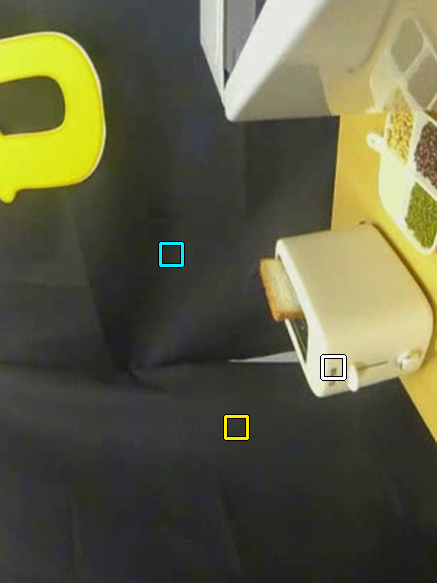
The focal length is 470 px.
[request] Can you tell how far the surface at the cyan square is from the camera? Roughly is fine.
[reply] Close to 87 centimetres.
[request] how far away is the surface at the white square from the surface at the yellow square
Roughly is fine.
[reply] It comes to 47 centimetres.
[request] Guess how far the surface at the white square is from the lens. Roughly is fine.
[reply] 49 centimetres or so.
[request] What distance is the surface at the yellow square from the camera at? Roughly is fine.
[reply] The camera is 91 centimetres from the surface at the yellow square.
